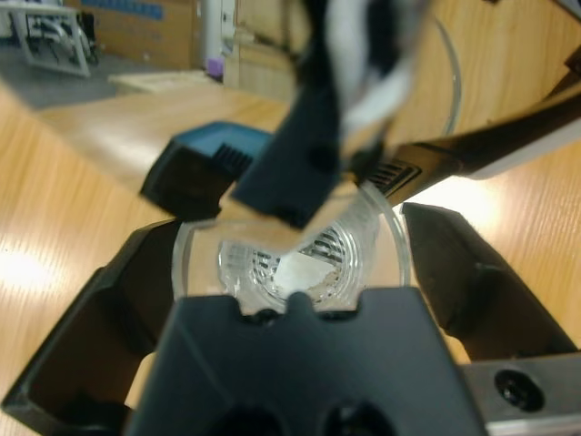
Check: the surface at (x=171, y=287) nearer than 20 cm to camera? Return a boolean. True
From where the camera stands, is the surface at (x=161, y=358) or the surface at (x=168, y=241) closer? The surface at (x=161, y=358)
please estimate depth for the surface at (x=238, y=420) Around 3.9 cm
